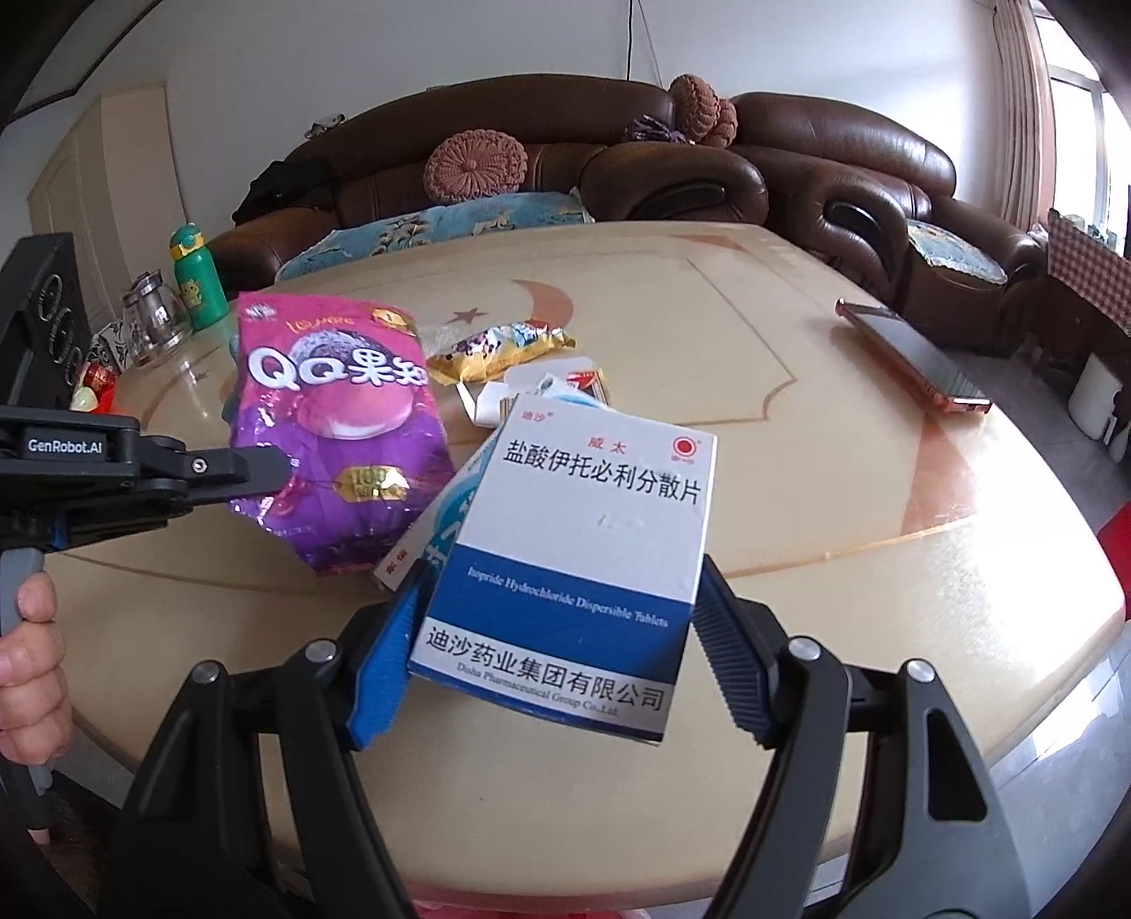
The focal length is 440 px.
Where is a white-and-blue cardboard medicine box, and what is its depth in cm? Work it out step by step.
Pixel: (580, 552)
Endpoints: (457, 533), (696, 594)
Apparent size = √((696 - 457)² + (594 - 533)²) = 247 px
Actual size ≈ 5.9 cm
Distance from the camera = focal length · actual size / apparent size = 440 · 5.9 / 247 = 10.5 cm
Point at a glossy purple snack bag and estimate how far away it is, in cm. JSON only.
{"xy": [333, 432], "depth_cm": 16.0}
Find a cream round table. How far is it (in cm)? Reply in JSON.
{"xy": [884, 495], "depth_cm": 18.6}
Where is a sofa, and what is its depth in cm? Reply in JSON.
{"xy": [637, 163], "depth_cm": 91.5}
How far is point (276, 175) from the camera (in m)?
1.16
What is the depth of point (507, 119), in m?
1.23
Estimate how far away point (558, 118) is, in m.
1.23
